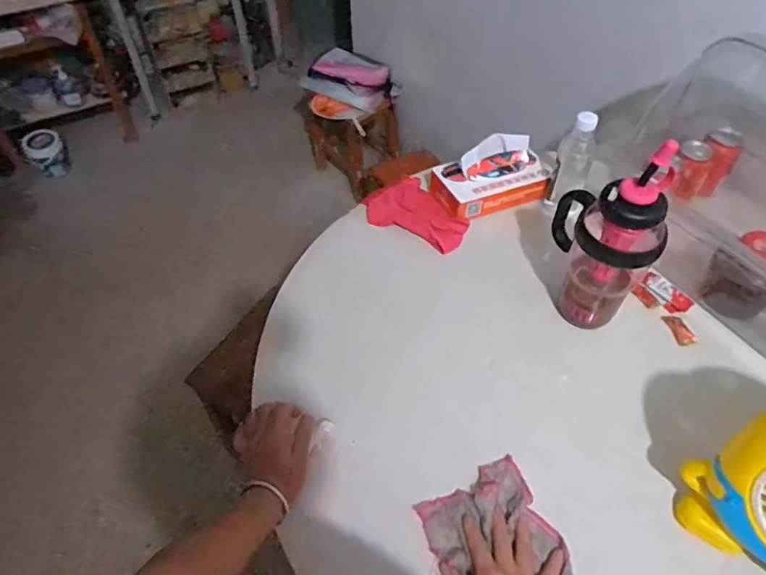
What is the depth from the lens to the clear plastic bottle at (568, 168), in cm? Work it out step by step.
Edges: (580, 111), (552, 211)
True size parallel to the image plane: about 17.8 cm
Size in the image = sqrt((580 - 552)^2 + (211 - 111)^2) = 104 px
Focal length: about 530 px
Depth = focal length * true size / size in the image = 530 * 17.8 / 104 = 90.7 cm
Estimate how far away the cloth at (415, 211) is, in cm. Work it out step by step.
Edges: (368, 196), (464, 235)
True size parallel to the image plane: about 18.7 cm
Size in the image = sqrt((464 - 368)^2 + (235 - 196)^2) = 104 px
Depth = focal length * true size / size in the image = 530 * 18.7 / 104 = 95.3 cm
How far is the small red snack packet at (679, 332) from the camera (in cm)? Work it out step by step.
Edges: (670, 315), (689, 345)
True size parallel to the image plane: about 5.4 cm
Size in the image = sqrt((689 - 670)^2 + (345 - 315)^2) = 36 px
Depth = focal length * true size / size in the image = 530 * 5.4 / 36 = 79.5 cm
